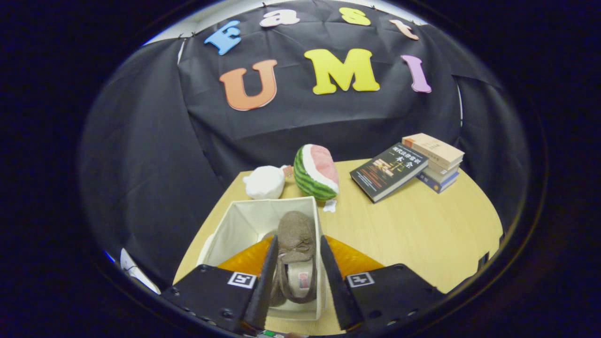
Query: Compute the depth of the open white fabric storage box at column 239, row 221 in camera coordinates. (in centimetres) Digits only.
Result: 32.0
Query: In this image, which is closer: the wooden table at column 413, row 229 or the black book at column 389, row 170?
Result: wooden table
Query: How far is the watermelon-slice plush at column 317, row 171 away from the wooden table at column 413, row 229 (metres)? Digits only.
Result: 0.359
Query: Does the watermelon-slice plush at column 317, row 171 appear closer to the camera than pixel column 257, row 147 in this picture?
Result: yes
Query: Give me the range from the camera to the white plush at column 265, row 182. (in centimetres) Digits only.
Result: 50.6
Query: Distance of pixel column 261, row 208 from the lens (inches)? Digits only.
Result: 12.6
